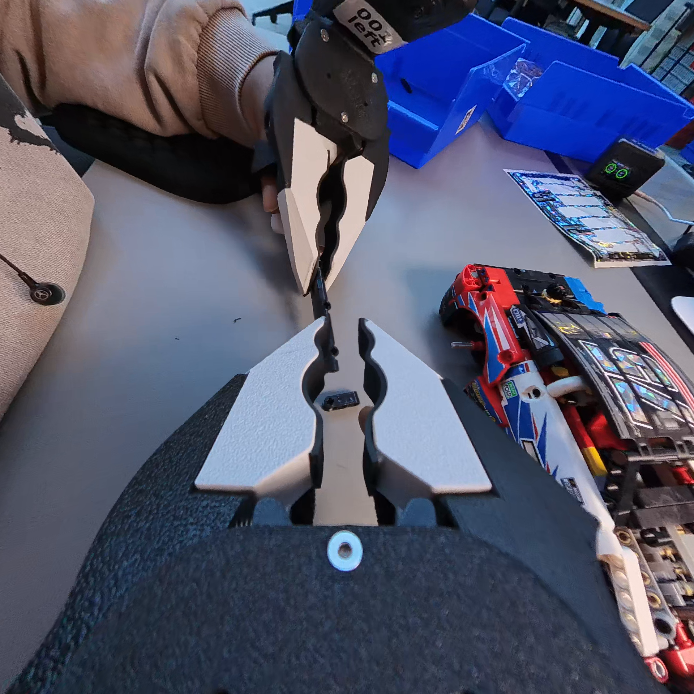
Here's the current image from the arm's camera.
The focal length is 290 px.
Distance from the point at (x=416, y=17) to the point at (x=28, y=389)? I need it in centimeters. Just about 27.9 cm.
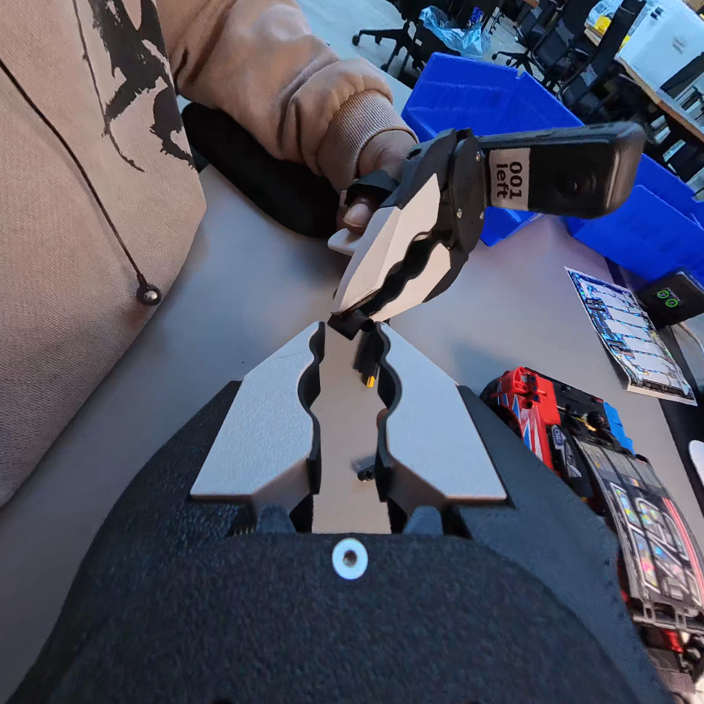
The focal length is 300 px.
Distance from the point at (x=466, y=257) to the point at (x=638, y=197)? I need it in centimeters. Just about 41.4 cm.
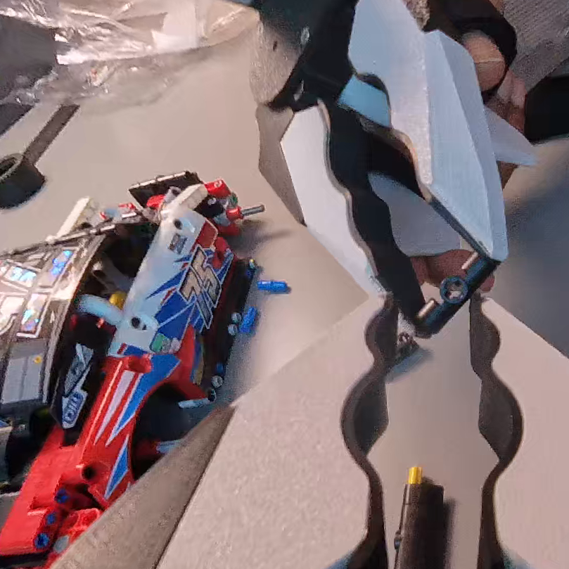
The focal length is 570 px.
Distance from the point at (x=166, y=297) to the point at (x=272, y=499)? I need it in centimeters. Just about 21.7 cm.
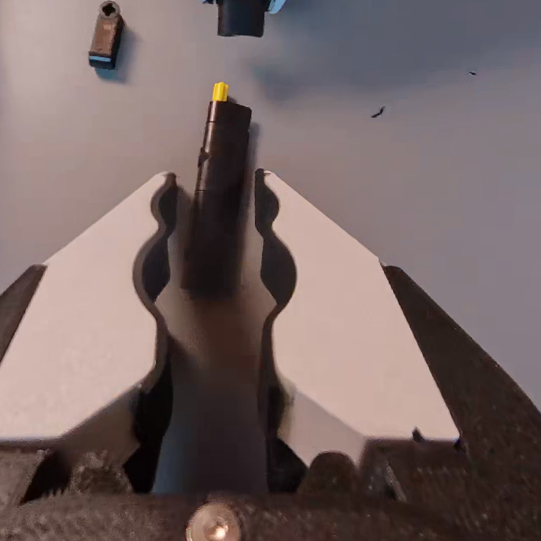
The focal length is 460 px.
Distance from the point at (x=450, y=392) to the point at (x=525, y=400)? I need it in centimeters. Just about 1.1 cm.
